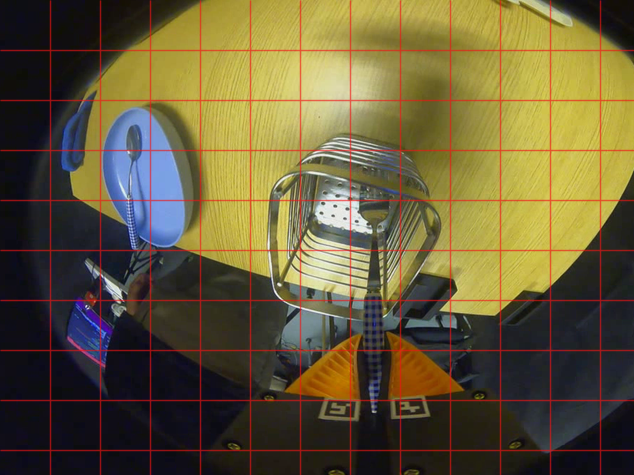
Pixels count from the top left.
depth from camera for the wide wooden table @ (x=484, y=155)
14.1 cm
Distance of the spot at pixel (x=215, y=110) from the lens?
17.8 cm
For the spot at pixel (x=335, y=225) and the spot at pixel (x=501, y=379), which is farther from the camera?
the spot at pixel (x=501, y=379)
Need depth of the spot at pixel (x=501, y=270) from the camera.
20.3 cm
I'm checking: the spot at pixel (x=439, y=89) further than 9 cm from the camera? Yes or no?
yes
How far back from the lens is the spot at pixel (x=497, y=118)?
11.8 cm
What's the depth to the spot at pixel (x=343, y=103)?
15.2 cm
